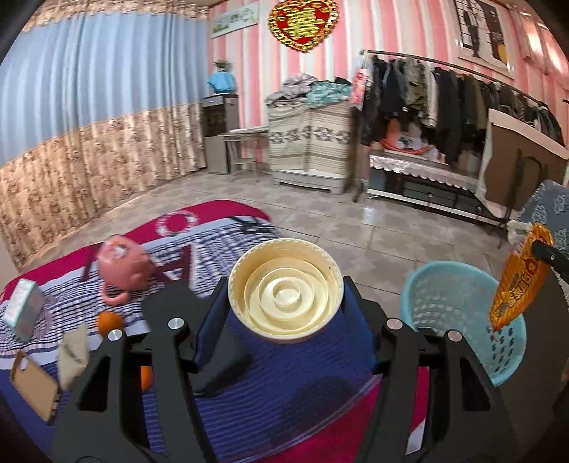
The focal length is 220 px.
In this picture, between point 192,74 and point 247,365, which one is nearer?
point 247,365

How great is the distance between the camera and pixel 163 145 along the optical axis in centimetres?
222.1

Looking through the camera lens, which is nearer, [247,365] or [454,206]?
[247,365]

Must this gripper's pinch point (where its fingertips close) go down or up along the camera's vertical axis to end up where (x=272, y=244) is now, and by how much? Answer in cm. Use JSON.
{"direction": "up", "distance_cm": 2.4}

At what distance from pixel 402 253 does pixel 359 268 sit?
0.329 meters

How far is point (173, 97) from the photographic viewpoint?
2069 millimetres

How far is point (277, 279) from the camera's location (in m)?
0.123

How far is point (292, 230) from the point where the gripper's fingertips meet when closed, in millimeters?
1285

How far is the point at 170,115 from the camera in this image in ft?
7.039

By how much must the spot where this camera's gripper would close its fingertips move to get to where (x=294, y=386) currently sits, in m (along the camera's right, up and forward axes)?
(0.010, -0.115, 0.037)

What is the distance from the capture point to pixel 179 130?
232.3 cm

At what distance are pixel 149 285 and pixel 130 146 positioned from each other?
2.375 m

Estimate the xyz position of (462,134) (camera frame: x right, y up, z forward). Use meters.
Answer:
(1.355, 0.702, 1.145)

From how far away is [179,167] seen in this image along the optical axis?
8.241ft

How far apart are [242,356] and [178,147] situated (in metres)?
2.798

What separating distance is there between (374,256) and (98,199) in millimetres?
2534

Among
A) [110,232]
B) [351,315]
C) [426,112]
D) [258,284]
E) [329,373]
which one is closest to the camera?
[351,315]

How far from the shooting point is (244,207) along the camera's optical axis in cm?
50.8

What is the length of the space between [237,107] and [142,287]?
2.731m

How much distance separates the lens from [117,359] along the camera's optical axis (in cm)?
4.5

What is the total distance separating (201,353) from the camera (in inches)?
2.49

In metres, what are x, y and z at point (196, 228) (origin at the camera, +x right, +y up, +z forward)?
(-0.165, -0.003, 0.389)

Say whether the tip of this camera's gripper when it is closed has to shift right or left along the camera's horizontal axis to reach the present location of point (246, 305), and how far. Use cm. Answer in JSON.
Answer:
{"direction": "left", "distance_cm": 2.0}

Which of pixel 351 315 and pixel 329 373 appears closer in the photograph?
pixel 351 315

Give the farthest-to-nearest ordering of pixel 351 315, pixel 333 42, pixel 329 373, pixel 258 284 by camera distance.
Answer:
pixel 333 42 > pixel 329 373 > pixel 258 284 > pixel 351 315

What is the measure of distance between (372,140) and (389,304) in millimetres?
1241

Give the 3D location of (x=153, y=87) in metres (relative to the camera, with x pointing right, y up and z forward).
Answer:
(-1.495, 1.591, 1.809)
